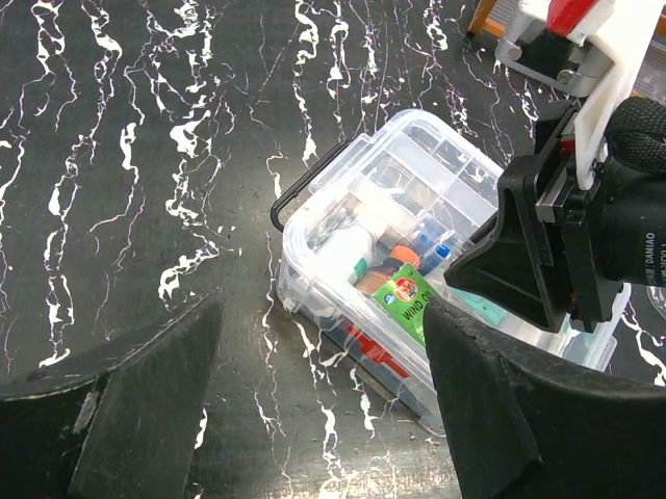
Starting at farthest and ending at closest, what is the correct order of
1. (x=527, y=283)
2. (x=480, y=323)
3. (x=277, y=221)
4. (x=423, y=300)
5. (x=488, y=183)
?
(x=277, y=221), (x=488, y=183), (x=423, y=300), (x=527, y=283), (x=480, y=323)

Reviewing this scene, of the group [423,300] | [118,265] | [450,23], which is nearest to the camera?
[423,300]

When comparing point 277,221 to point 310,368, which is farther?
point 277,221

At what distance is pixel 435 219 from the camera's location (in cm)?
30.3

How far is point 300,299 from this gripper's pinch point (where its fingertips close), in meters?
0.19

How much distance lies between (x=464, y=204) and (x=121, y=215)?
293 mm

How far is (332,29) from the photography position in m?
0.49

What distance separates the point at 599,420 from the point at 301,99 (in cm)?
43.9

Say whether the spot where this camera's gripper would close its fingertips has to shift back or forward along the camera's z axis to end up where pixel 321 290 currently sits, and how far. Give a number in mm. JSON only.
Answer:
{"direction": "forward", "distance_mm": 101}

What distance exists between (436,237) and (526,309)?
86 mm

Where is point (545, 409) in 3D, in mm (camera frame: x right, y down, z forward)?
(36, 26, 66)

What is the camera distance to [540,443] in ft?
0.22

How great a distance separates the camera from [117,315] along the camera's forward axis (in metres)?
0.34

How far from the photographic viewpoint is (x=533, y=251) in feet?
0.62

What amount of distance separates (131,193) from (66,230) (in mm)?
63

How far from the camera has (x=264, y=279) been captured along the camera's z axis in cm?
36.9

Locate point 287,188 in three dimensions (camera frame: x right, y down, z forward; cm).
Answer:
(-3.7, -6.3, 40.4)

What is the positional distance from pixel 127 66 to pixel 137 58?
14 mm

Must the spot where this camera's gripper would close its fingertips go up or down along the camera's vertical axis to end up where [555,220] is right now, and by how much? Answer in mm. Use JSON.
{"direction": "up", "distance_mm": 32}

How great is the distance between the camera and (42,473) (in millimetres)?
61

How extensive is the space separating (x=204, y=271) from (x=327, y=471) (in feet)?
0.64

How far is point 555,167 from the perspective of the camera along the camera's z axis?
175 millimetres

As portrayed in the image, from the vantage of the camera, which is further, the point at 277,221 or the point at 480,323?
the point at 277,221

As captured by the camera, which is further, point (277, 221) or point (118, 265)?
point (277, 221)

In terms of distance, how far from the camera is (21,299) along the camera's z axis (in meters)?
0.33

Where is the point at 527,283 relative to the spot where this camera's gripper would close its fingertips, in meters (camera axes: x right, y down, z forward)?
(0.112, -0.002, 0.072)

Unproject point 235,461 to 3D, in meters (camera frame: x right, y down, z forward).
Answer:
(-0.070, 0.163, 0.316)
